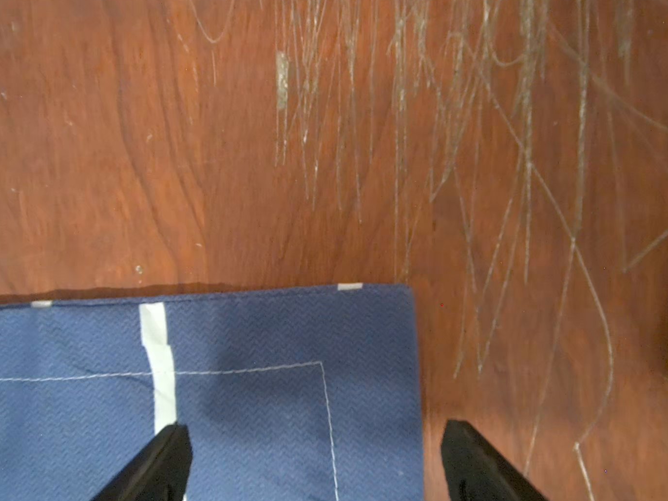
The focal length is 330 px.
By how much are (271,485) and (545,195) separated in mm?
130

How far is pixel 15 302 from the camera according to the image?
111mm

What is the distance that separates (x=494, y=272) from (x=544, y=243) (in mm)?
18

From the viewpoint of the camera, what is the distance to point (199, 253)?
10.9cm

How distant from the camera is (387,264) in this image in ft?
0.358

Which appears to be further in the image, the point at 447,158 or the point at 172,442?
the point at 447,158

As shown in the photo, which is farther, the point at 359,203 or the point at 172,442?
the point at 359,203

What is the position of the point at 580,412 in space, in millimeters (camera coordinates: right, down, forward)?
(82, 50, 111)

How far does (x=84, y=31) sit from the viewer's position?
0.106m

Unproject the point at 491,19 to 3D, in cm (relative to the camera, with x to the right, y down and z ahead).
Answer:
(4.8, -6.6, 10.5)

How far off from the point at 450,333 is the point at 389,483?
53 millimetres

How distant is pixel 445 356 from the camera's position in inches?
4.35

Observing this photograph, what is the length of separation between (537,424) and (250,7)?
15.8 centimetres

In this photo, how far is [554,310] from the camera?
0.109 meters

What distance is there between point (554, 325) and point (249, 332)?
0.332 feet

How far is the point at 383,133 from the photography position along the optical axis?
10.7 cm

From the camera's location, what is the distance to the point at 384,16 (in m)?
0.105

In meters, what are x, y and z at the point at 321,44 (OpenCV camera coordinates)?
(-0.004, -0.061, 0.106)

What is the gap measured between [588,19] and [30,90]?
0.589ft

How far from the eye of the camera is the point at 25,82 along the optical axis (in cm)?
10.7
